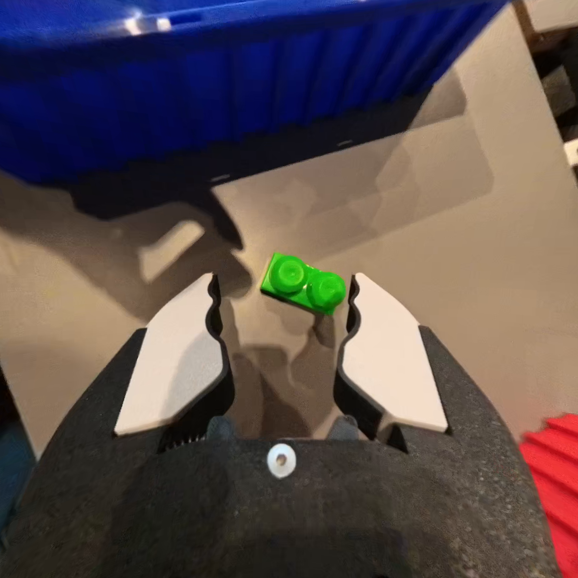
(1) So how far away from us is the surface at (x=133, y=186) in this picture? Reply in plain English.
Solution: I'd say 7.6 in.
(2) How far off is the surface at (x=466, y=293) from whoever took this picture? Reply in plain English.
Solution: Close to 9.8 in.
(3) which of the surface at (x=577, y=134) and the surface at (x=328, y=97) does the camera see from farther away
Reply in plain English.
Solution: The more distant is the surface at (x=577, y=134).
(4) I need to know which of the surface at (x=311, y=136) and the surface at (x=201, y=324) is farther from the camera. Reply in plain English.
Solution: The surface at (x=311, y=136) is farther.
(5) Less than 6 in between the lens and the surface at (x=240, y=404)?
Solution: no
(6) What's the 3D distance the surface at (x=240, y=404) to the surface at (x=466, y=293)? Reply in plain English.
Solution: Roughly 9.6 in.
